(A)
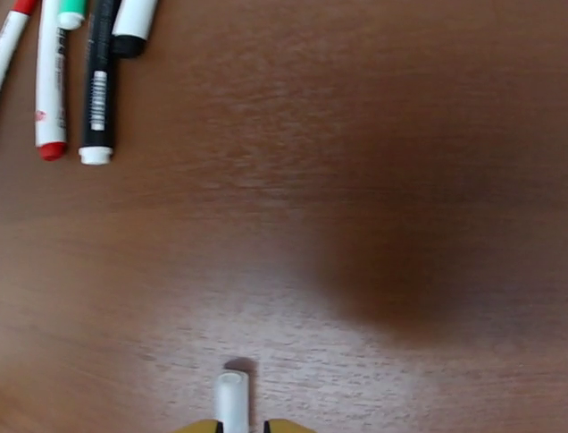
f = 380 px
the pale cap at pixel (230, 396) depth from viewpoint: 15 cm
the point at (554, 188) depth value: 12 cm
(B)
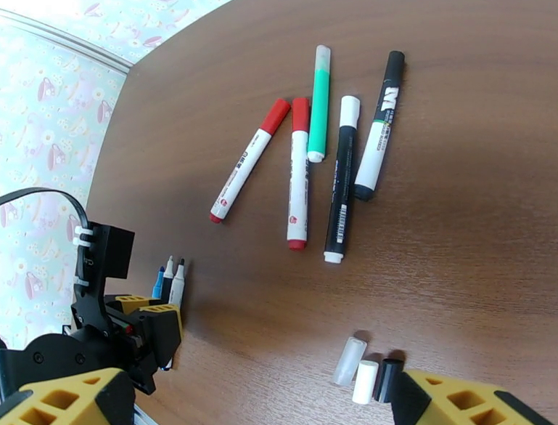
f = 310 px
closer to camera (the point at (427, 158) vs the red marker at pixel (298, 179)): the point at (427, 158)
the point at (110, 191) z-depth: 53 cm
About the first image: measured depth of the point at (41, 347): 20 cm
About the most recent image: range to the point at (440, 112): 21 cm
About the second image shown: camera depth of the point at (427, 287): 19 cm
